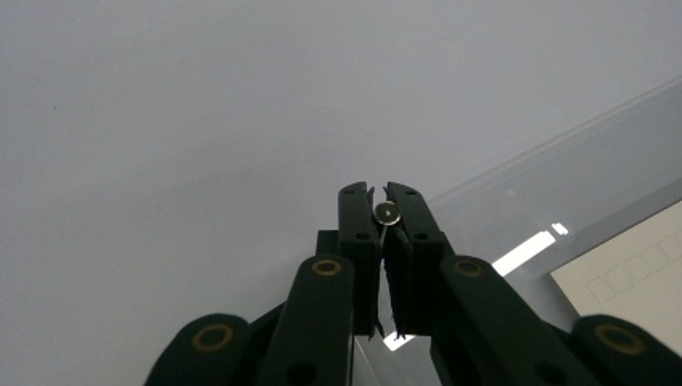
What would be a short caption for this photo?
Robot gripper holding a small metal part
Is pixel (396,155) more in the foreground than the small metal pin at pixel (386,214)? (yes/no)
No
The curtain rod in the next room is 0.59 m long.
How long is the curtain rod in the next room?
0.59 m
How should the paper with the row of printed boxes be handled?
Gently by the edges, without creasing it
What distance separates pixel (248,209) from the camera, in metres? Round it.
0.14 m.
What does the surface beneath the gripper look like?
Smooth, plain and pale grey
